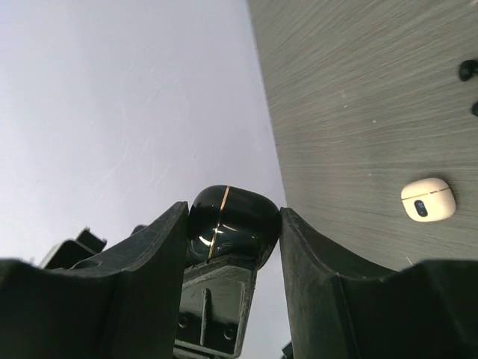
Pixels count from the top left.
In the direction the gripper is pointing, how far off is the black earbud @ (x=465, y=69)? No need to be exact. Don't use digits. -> fifteen centimetres
